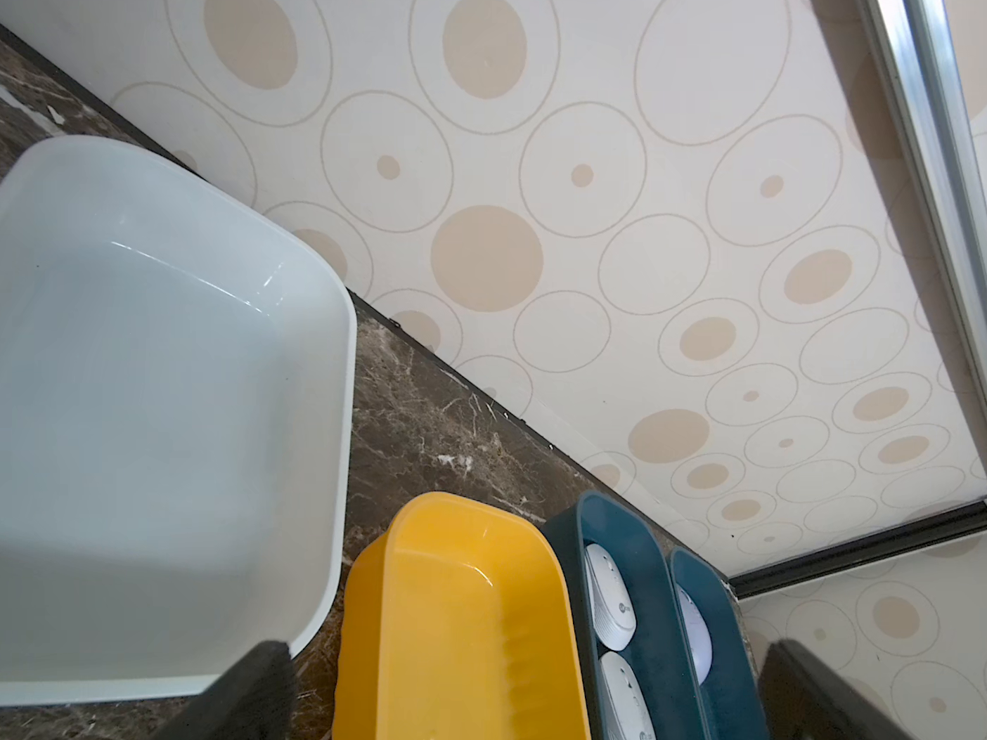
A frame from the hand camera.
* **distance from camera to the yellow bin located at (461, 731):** 31.3 cm
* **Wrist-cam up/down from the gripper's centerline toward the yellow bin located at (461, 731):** down
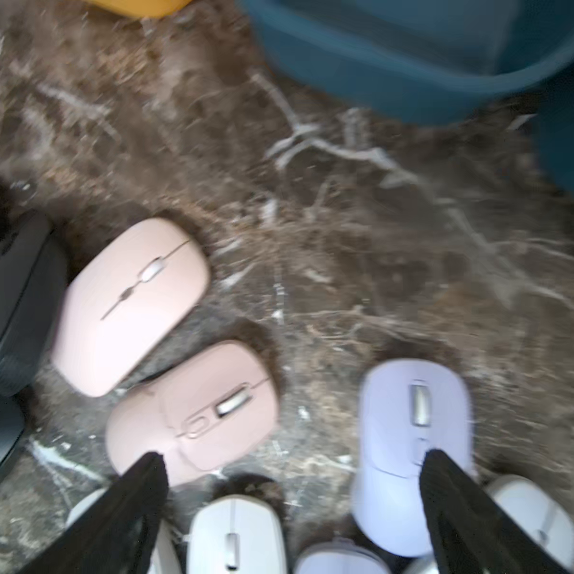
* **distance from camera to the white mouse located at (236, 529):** 18.8 cm
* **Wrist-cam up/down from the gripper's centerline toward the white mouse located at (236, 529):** down
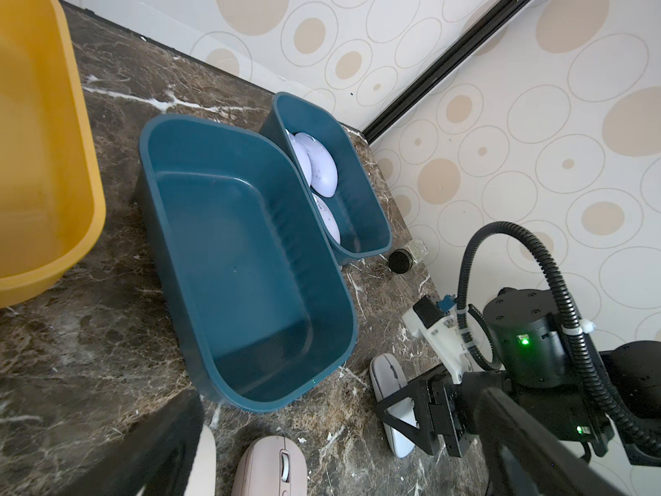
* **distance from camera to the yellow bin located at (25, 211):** 19.1 cm
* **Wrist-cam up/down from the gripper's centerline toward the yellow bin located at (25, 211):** up
